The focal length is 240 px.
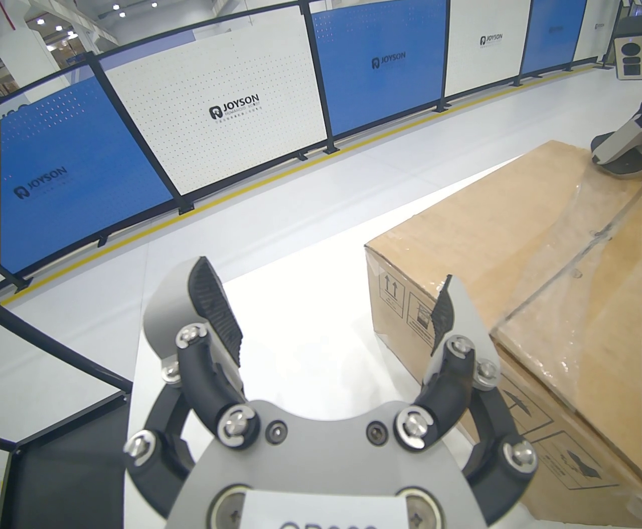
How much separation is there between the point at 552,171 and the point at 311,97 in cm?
234.4

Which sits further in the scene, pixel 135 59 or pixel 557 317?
pixel 135 59

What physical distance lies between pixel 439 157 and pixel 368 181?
635 mm

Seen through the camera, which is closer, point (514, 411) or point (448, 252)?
point (514, 411)

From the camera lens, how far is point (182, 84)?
163.0cm

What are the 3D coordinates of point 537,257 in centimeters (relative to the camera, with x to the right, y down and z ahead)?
(15.7, -0.5, 17.2)

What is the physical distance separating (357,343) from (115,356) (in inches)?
55.03

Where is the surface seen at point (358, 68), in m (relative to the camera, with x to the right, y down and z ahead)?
(0.283, -1.801, 2.134)

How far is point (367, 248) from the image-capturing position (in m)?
0.214

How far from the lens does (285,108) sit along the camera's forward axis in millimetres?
2048

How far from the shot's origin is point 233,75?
1.740 metres

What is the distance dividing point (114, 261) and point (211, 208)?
0.831m

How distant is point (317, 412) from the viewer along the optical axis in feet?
0.910

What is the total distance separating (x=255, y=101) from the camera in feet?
6.246

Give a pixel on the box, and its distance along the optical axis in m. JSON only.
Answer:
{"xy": [525, 241], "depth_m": 0.184}

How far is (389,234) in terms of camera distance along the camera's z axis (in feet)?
0.720

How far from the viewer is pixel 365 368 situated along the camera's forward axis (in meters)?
0.301

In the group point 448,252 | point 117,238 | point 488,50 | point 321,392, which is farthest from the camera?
point 488,50
